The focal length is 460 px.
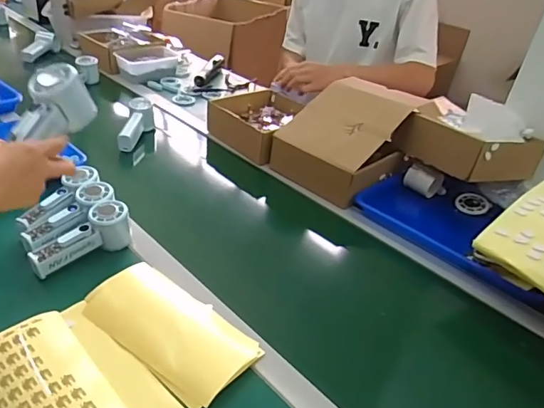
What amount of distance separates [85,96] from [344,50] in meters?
0.939

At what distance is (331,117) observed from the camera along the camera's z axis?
89.9 centimetres

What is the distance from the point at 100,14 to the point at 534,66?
3.955 ft

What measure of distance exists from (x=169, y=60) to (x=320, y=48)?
0.442 meters

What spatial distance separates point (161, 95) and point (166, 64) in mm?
96

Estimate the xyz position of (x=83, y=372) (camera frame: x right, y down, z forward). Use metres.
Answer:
(-0.216, 0.192, 0.495)

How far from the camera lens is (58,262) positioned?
621 mm

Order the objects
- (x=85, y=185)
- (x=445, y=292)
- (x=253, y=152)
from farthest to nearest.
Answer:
(x=253, y=152) > (x=445, y=292) > (x=85, y=185)

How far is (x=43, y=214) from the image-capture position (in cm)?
66.9

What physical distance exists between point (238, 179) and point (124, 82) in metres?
0.501

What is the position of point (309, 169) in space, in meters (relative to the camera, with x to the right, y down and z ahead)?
(0.067, -0.062, 0.870)

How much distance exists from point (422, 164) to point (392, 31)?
0.512 m

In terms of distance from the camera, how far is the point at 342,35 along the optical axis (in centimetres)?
132.6

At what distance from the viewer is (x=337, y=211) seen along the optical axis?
853mm

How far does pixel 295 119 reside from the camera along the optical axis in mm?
909

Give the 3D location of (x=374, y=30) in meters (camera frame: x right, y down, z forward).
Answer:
(0.262, -0.449, 1.272)

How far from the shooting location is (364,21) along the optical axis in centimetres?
127.8

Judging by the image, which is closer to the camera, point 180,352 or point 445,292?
point 180,352

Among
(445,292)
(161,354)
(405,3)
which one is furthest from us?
(405,3)

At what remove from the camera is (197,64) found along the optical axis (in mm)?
1403

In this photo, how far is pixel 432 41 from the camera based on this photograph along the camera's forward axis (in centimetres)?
119.0

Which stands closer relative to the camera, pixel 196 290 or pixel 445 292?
pixel 196 290

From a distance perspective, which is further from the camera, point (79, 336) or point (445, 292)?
point (445, 292)
